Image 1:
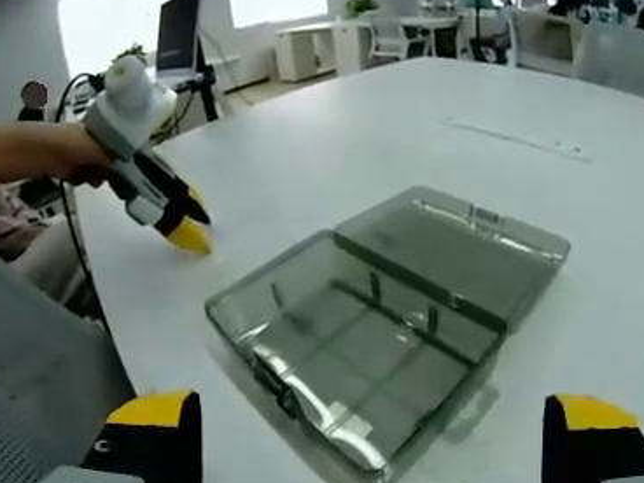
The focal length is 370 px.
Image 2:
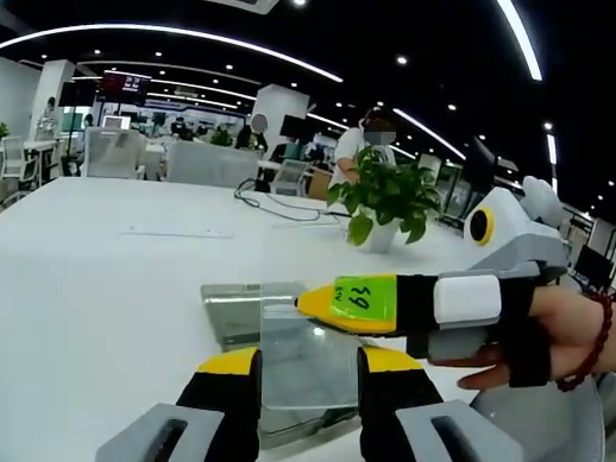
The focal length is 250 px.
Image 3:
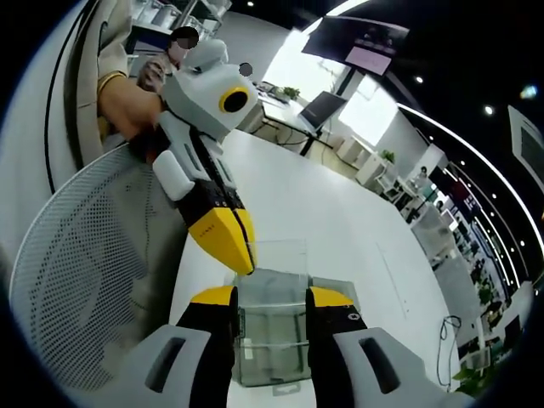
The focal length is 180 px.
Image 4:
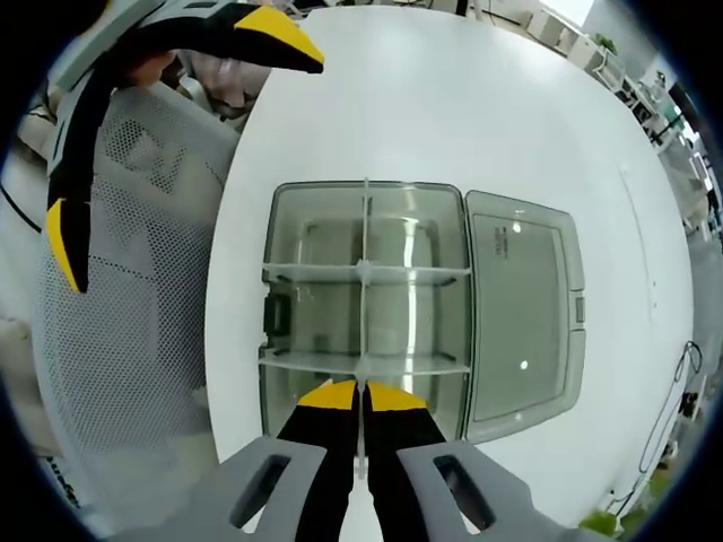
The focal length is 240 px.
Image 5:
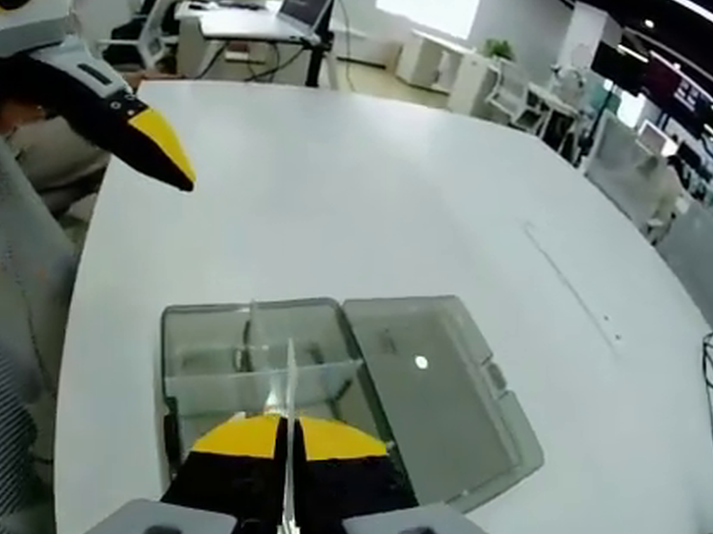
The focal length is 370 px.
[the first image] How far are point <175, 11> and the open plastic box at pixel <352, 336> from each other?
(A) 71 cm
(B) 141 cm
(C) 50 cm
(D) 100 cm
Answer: D
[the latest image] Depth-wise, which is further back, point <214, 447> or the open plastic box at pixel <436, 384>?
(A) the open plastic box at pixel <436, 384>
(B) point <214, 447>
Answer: A
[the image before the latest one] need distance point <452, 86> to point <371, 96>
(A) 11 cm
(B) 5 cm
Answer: A
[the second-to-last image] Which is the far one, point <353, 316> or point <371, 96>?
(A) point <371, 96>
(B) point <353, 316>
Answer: A
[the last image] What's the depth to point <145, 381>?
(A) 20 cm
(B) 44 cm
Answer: A
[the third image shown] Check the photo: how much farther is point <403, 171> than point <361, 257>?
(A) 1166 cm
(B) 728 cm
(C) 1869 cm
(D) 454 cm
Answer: D
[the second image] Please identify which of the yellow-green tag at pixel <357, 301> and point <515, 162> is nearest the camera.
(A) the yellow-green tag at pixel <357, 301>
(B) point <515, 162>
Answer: A
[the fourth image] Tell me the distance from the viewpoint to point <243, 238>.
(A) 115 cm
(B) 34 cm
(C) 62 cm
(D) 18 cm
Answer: D
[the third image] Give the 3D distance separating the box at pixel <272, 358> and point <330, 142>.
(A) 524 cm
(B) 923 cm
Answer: A
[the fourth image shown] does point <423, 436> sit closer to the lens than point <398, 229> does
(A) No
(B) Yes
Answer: B
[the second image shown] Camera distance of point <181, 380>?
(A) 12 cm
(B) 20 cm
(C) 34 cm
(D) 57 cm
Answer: B
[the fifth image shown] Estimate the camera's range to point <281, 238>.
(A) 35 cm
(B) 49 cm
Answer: A
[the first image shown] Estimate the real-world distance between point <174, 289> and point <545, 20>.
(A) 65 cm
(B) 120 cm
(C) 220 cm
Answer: C
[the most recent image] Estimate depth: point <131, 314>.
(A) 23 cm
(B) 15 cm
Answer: A
